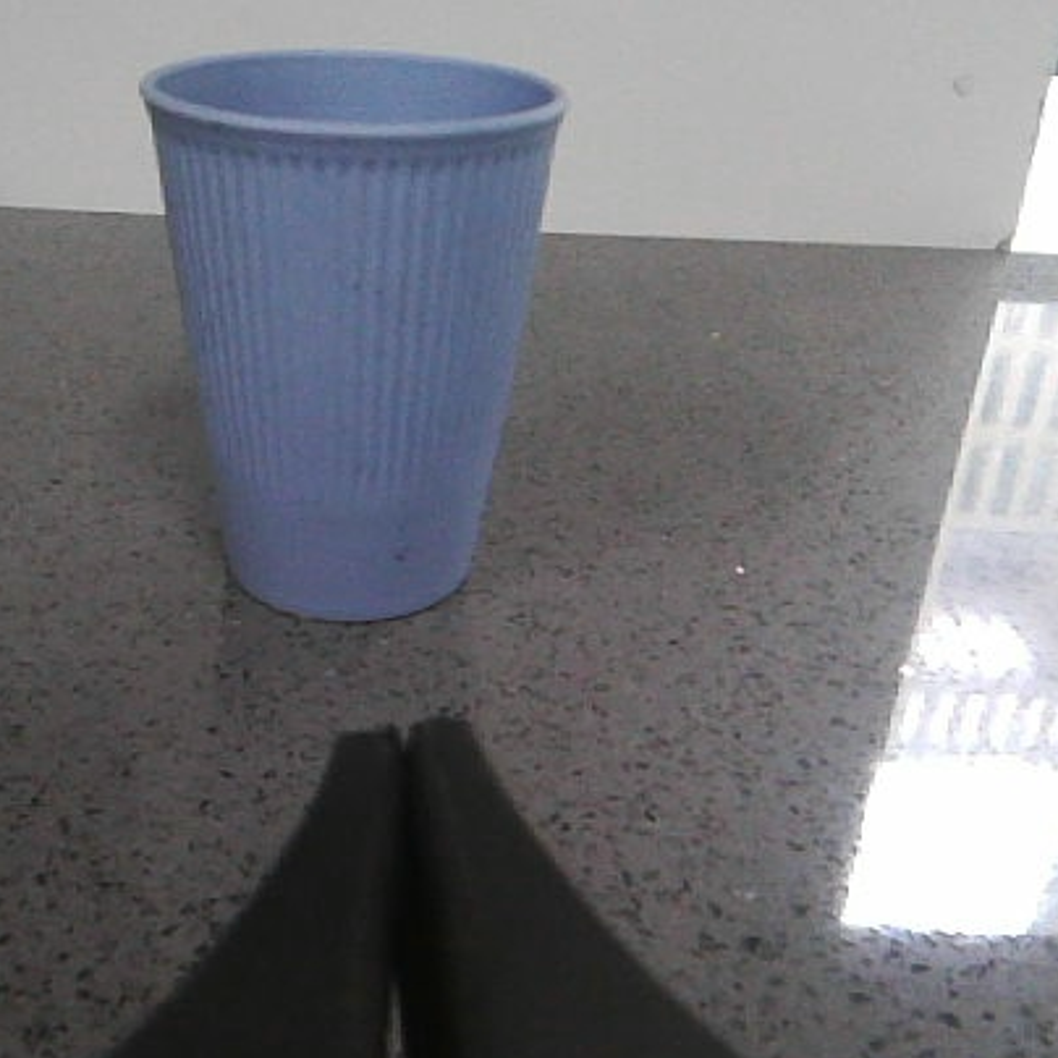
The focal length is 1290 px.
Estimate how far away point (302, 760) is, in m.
0.234
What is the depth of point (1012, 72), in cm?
52.1
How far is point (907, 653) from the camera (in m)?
0.275
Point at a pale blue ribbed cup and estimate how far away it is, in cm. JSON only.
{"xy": [352, 331], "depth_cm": 23.3}
